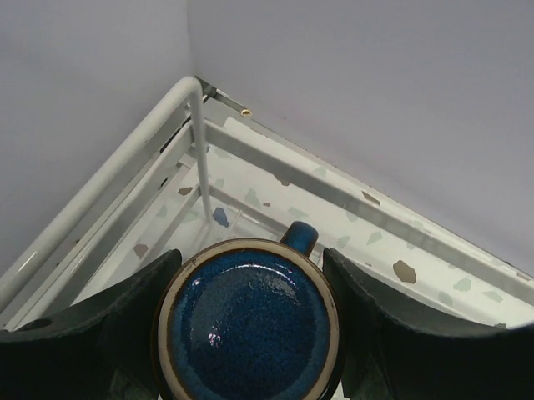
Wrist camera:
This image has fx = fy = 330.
- lateral correction for the dish rack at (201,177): 1.7 inches left.
- fingertips → the dark blue cup: 2.3 inches.
- remaining stroke from fingertips to the dish rack: 3.5 inches.
